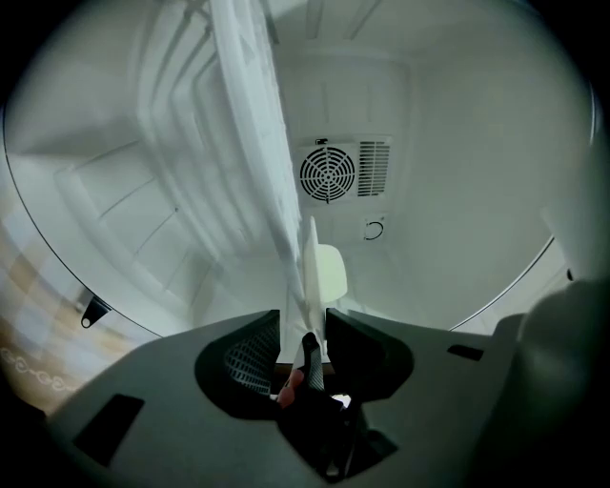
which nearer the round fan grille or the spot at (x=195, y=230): the round fan grille
